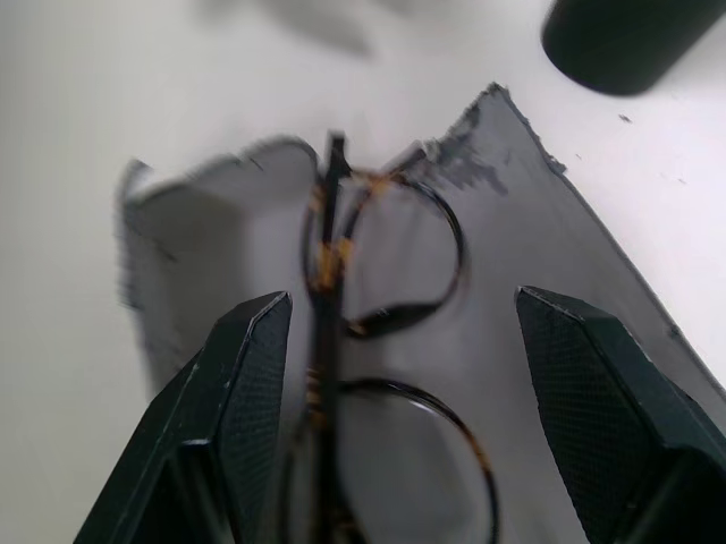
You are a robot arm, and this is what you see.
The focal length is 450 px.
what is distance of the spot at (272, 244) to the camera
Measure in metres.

0.135 metres

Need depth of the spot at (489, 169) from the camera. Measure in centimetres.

15.9 centimetres

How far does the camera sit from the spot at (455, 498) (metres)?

0.111 metres

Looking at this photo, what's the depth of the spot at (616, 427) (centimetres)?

6.4 centimetres

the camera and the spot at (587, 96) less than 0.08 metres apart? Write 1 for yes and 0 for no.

0

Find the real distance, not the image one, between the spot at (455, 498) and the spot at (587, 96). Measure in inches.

6.8 inches

